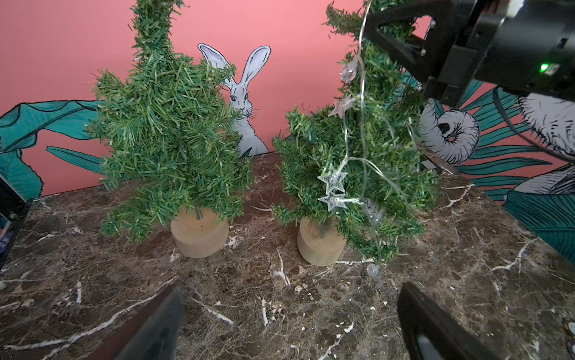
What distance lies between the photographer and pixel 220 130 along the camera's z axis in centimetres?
29.7

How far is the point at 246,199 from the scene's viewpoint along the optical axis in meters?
0.571

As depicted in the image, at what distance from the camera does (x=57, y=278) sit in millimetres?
417

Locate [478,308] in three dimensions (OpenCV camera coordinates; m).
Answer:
(0.359, 0.224, 0.443)

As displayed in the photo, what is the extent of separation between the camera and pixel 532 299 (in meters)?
0.463

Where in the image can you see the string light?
(333,184)

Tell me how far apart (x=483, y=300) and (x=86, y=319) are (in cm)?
70.3

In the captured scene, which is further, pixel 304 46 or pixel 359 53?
pixel 304 46

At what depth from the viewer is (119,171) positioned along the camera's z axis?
249mm

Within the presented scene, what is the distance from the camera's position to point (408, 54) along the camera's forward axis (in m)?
0.198

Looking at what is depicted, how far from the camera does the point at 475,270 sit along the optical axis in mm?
493

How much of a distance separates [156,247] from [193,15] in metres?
0.438

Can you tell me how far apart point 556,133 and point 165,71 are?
2.740 feet

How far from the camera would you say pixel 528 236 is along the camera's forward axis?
56.4 centimetres

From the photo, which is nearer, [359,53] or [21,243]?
[359,53]

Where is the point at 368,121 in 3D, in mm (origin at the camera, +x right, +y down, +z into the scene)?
(80, -55, 223)

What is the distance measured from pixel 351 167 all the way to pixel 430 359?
7.45 inches

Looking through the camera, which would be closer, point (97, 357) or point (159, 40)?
point (97, 357)
